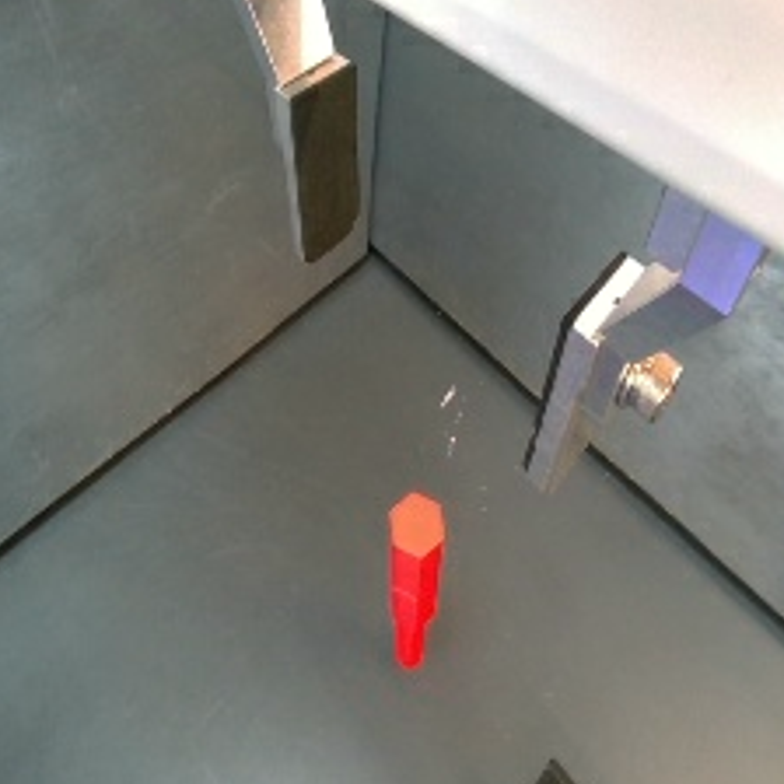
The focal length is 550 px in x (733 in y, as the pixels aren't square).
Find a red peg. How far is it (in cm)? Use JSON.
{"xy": [418, 523], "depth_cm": 21.4}
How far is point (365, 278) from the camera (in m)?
0.433
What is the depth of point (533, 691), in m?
0.285
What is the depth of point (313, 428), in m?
0.363
